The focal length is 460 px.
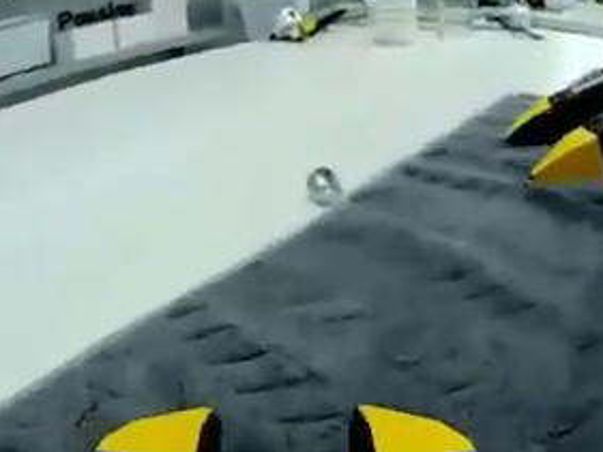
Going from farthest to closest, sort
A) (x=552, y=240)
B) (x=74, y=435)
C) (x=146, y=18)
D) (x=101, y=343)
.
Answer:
1. (x=146, y=18)
2. (x=552, y=240)
3. (x=101, y=343)
4. (x=74, y=435)

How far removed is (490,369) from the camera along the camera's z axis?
0.504 feet

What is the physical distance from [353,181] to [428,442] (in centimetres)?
23.4

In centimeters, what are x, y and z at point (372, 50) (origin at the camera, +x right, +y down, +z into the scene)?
(14.6, -35.5, 87.0)

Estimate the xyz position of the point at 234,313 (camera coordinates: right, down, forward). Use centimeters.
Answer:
(-2.9, 3.8, 19.3)

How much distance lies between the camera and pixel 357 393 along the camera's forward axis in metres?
0.15

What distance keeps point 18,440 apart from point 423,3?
1.20 m

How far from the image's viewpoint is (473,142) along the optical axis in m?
0.36

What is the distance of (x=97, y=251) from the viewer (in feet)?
0.82

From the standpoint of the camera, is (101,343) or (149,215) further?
(149,215)

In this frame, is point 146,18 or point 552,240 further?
point 146,18

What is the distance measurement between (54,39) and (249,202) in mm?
2182

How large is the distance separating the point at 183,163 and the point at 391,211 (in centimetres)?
18.6

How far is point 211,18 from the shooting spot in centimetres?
260.3

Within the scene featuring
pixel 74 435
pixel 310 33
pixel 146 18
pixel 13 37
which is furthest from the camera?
pixel 146 18

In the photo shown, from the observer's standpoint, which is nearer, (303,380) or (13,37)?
(303,380)

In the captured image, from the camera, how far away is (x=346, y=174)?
1.065 feet

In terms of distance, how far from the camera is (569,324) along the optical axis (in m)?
0.17

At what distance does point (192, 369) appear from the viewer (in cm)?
16.5

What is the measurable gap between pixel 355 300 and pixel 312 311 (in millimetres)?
20

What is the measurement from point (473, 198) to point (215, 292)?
0.17 m

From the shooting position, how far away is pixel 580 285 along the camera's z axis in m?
0.19

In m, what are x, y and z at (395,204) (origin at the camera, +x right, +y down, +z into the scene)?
(0.057, -0.013, 0.273)
